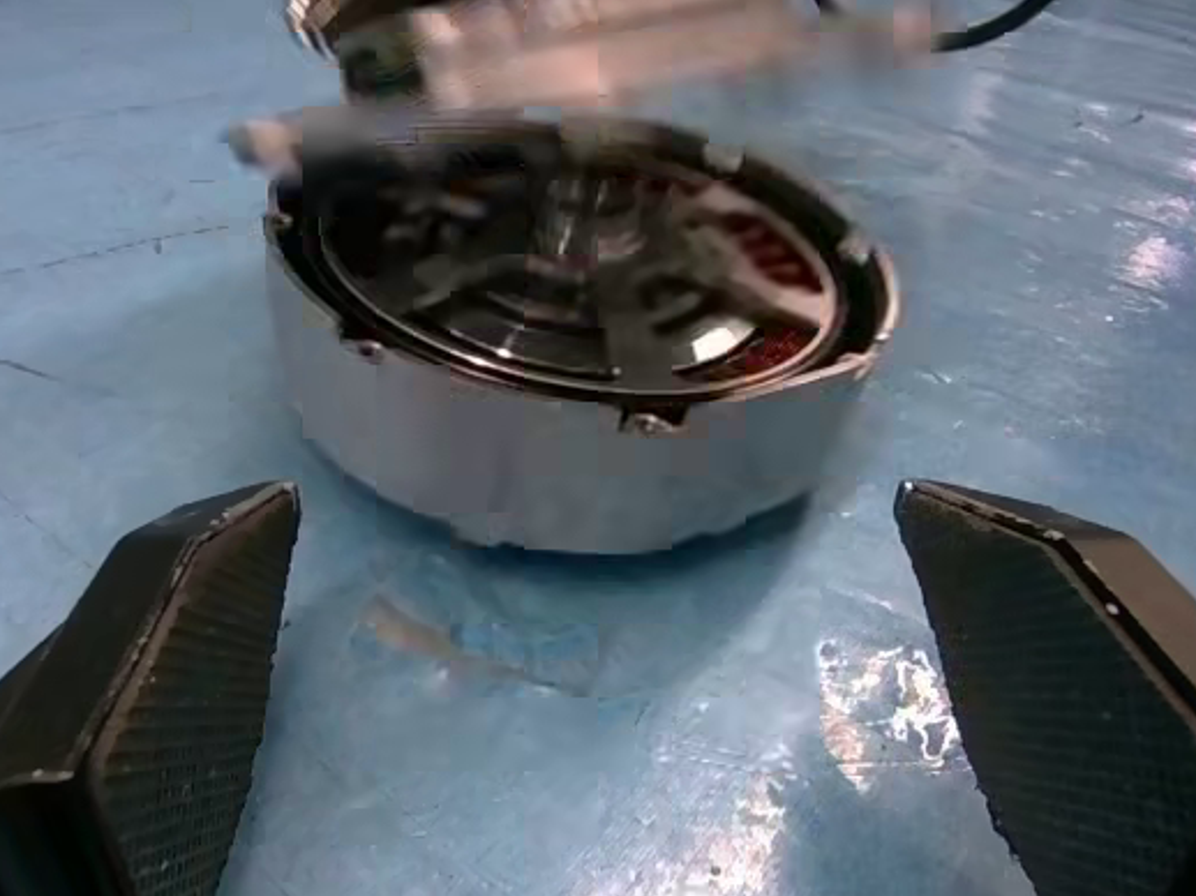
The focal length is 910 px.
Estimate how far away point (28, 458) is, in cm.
13.7
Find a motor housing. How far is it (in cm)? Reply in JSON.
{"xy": [571, 405], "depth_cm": 10.2}
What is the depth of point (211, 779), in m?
0.08
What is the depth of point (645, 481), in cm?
11.0
